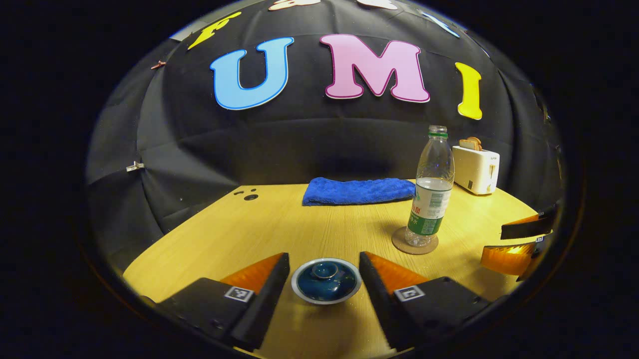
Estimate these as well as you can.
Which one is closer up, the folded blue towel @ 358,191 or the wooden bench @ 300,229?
The wooden bench

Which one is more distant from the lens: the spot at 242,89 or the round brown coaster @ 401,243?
The spot at 242,89

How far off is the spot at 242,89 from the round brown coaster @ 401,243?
68.2 cm

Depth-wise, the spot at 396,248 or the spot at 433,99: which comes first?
The spot at 396,248

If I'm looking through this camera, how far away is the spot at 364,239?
29.0 cm

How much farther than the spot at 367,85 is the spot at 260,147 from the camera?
15.0 cm

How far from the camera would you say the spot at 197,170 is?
60.0 cm

